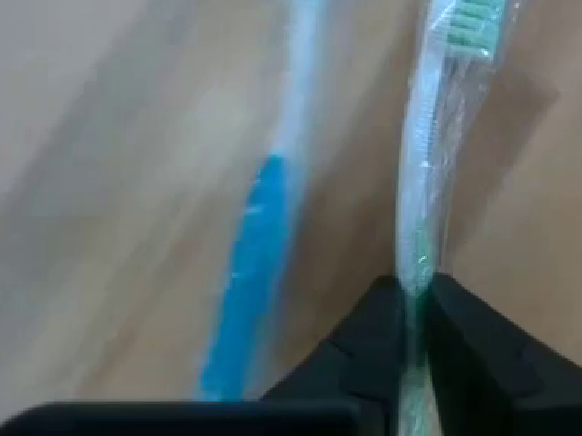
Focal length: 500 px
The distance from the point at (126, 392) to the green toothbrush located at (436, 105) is 3.5 in.
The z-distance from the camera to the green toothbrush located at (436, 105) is 4.1 in.
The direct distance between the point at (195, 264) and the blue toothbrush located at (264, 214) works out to 0.7 in.
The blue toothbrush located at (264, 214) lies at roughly 4.3 in from the camera.
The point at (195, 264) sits 4.3 in from the camera.
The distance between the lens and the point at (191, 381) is 4.4 in.
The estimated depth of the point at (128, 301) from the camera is 4.4 in.
